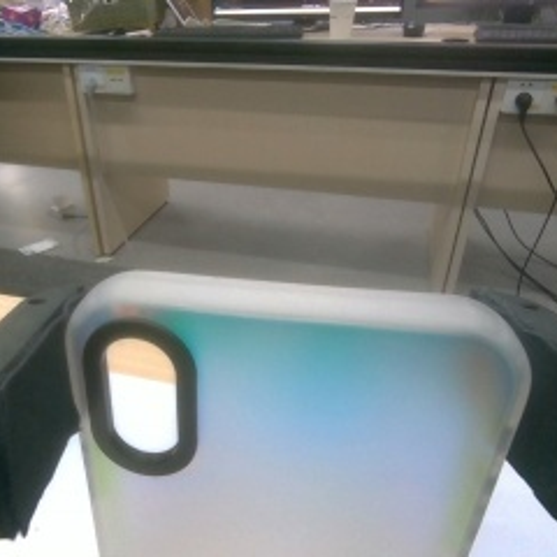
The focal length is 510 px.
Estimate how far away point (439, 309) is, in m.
0.073
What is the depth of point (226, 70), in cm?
142.9
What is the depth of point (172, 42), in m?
1.228
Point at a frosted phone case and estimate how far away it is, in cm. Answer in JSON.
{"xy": [356, 388], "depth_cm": 7.7}
